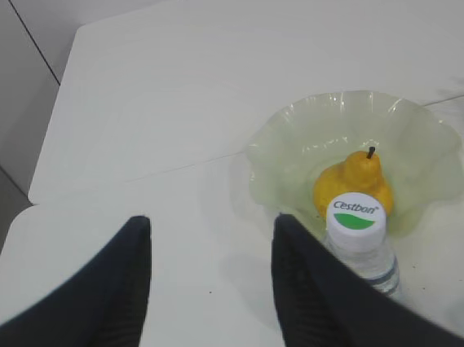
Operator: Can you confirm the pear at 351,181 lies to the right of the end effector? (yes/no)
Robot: yes
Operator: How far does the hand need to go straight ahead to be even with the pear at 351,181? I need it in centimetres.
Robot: 24.0 cm
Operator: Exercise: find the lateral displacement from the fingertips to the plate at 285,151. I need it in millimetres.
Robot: right 95 mm
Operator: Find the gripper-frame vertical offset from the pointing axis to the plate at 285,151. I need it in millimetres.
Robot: down 118 mm
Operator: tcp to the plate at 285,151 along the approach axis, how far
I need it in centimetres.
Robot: 35.0 cm
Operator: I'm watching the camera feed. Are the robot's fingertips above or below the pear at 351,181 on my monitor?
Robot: below
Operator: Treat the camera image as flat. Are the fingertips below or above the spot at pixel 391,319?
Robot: above
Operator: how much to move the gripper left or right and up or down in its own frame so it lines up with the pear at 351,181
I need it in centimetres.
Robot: right 13.6 cm / down 10.1 cm
